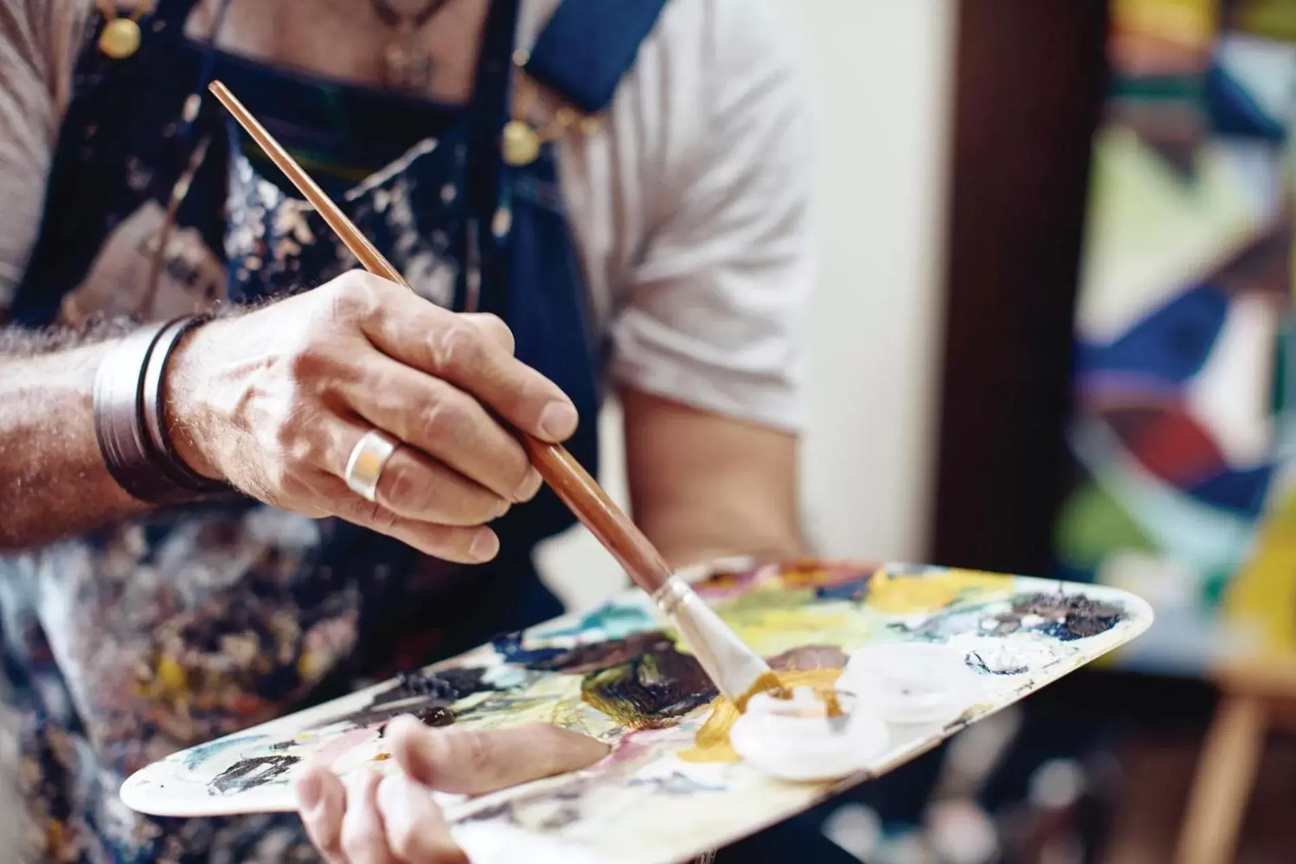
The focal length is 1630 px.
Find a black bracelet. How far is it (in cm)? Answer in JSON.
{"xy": [132, 423], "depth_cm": 58.2}
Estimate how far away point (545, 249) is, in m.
0.753
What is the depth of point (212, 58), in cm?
66.3
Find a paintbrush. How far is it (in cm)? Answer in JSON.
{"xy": [563, 470], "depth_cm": 56.3}
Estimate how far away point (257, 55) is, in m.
0.670
